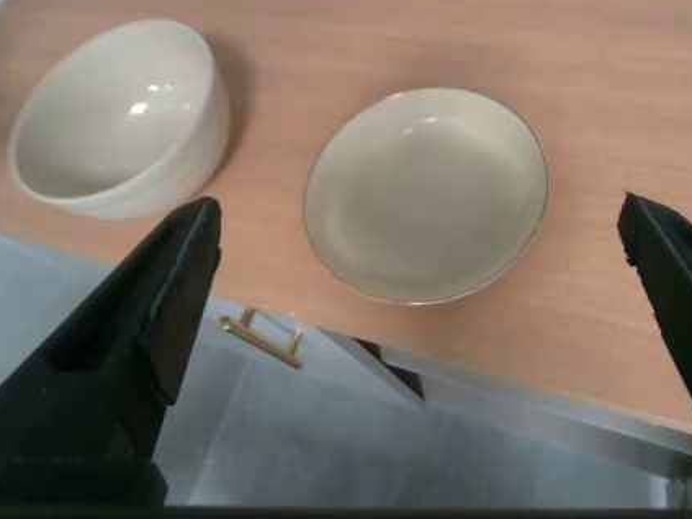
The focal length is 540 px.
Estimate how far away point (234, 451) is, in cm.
106.7
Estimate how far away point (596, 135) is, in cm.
31.4
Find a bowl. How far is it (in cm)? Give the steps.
Pixel: (427, 184)
Endpoints: (306, 196), (547, 196)
Apparent span = 547 - 306 = 241 px
True span: about 14.2 cm
Distance from the camera = focal length * true span / apparent span = 540 * 14.2 / 241 = 31.8 cm
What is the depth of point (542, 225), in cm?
29.3
